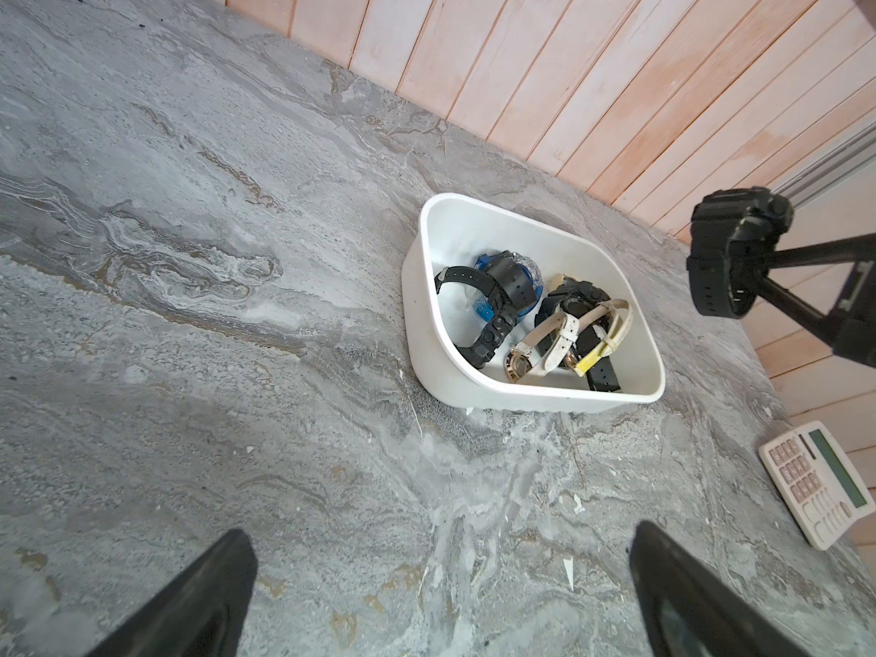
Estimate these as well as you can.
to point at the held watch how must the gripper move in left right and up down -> Right: 7.2 inches / up: 0.7 inches.
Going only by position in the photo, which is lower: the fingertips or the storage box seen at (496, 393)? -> The fingertips.
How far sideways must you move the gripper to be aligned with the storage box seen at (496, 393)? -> Right: 1.4 inches.
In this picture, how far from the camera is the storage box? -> 9.6 inches.
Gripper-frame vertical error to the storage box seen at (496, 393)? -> Down: 2.3 inches.
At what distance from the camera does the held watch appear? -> 9.4 inches.
